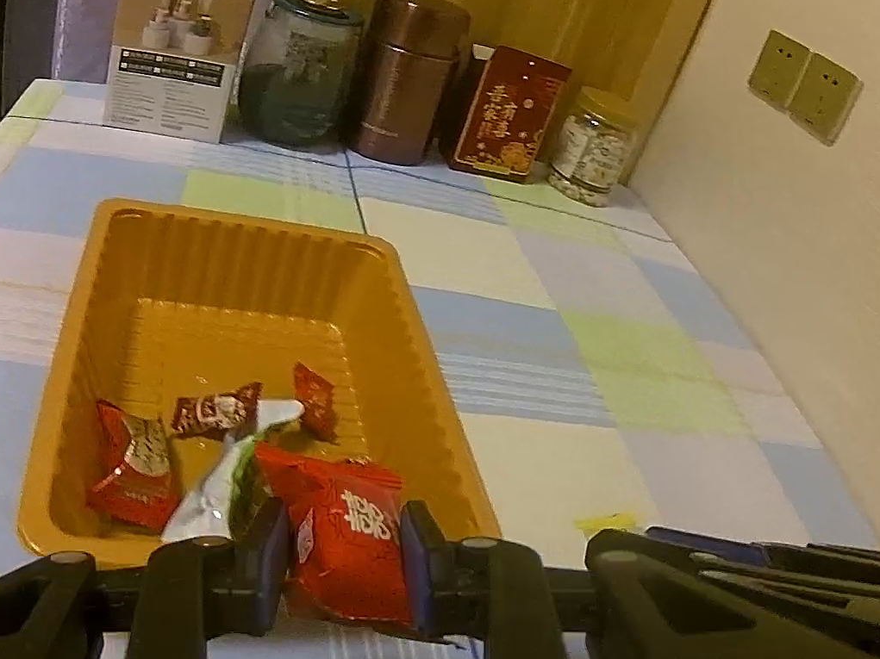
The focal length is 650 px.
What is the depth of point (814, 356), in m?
0.571
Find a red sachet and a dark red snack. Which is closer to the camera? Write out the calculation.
Red sachet: at (343, 510), depth ≈ 14.8 cm
Dark red snack: at (314, 389), depth ≈ 39.9 cm
Compare the depths: 14.8 < 39.9
Answer: red sachet
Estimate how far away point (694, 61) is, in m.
0.761
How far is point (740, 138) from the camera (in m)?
0.684
